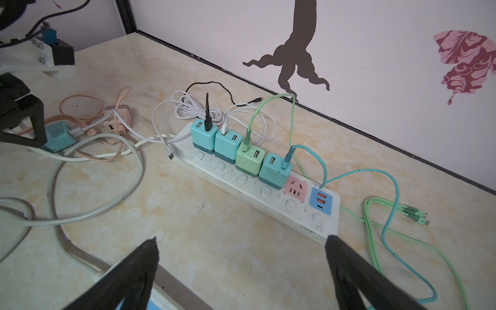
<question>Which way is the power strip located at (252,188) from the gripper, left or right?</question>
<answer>From what I can see, right.</answer>
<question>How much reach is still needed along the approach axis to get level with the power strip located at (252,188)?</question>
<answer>The power strip located at (252,188) is 6.2 inches ahead.</answer>
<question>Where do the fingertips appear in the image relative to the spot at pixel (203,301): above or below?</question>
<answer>The fingertips appear above the spot at pixel (203,301) in the image.</answer>
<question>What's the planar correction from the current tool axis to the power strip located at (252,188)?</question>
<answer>To center the power strip located at (252,188) on the tool axis, the gripper moves 0.8 inches to the right and 3.5 inches down.</answer>
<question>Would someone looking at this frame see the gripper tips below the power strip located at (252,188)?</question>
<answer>Yes.</answer>
